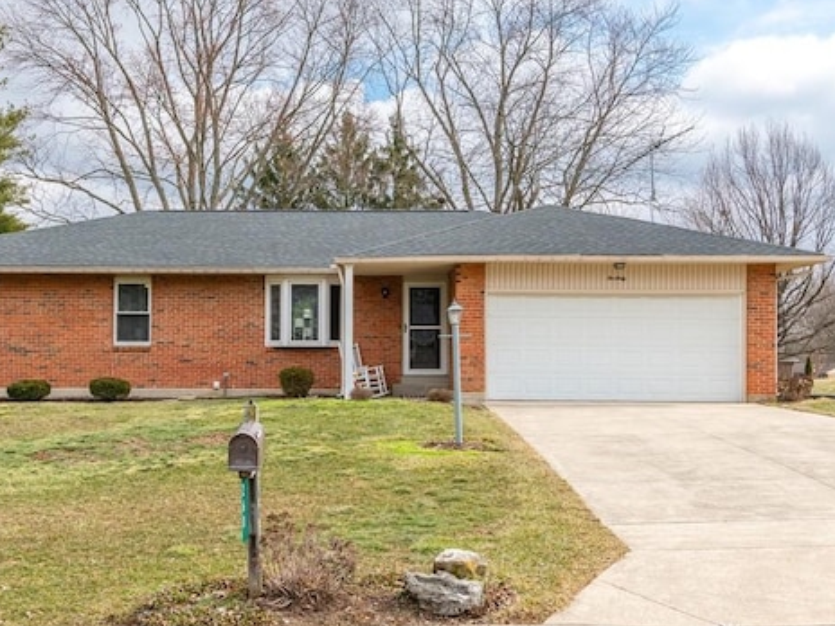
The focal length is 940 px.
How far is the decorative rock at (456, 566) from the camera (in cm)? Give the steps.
Edges: (433, 560), (487, 567)
True size: about 31.1 cm
Size in pixels = sqrt((487 - 433)^2 + (567 - 560)^2) = 54 px
Distance = focal length * true size / size in pixels = 940 * 31.1 / 54 = 541.4 cm
